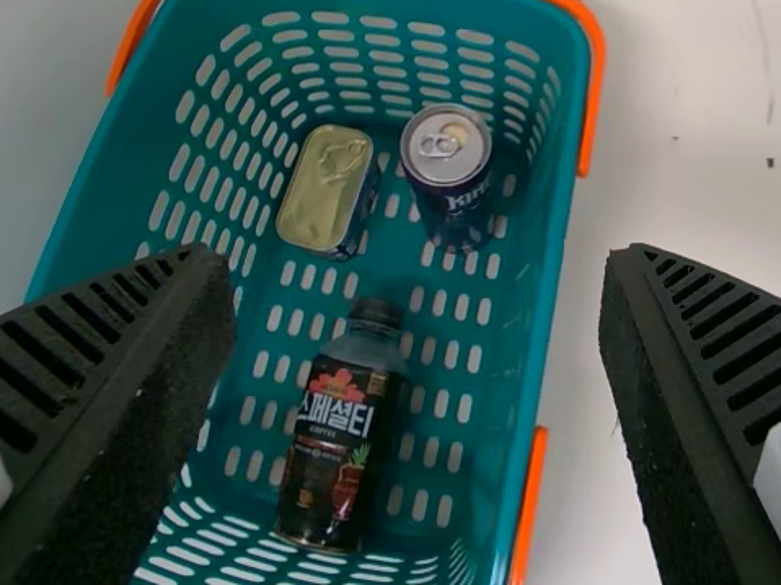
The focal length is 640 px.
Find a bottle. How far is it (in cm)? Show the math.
Position in the image: (338, 444)
Edge pixels: (309, 549), (382, 302)
Apparent size = sqrt((382 - 309)^2 + (549 - 302)^2) = 258 px
Physical size: about 16.2 cm
Distance from the camera = focal length * physical size / apparent size = 640 * 16.2 / 258 = 40.2 cm
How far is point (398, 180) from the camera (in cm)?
54.5
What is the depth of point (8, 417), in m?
0.074
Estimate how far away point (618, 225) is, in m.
0.375
